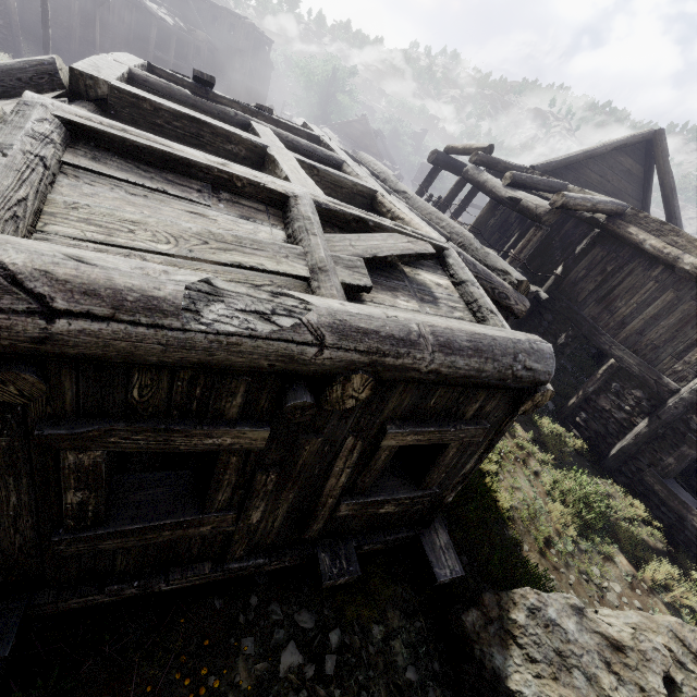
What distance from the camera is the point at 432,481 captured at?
4.09 metres

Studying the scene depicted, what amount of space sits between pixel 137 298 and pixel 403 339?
1668 mm

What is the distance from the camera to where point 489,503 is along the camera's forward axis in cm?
611

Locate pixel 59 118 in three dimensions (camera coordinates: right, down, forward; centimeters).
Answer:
(-228, -182, 275)

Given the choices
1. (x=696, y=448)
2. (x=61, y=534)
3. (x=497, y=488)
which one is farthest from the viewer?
(x=696, y=448)

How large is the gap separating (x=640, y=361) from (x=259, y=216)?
33.3 ft

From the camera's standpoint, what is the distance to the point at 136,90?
4.74m

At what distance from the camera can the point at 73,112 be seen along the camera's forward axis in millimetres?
2871

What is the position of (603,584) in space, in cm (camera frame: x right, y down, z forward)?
(452, 418, 617)

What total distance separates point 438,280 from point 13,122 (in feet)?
13.4

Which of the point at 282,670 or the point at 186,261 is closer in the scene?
the point at 186,261

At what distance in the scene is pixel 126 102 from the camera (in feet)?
15.2

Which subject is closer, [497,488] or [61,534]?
[61,534]

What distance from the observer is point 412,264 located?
4.39m

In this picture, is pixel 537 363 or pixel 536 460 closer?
pixel 537 363

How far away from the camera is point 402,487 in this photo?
406 centimetres

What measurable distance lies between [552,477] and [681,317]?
5.14 m

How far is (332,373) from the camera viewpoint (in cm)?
241

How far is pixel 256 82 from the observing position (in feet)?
153

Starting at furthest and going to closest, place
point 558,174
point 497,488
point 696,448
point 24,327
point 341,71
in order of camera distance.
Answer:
point 341,71 > point 558,174 > point 696,448 > point 497,488 > point 24,327

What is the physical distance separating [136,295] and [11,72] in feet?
15.8

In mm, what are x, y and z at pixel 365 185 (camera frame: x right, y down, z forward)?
(310, -2987, 6395)

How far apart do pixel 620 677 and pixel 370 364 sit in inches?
190
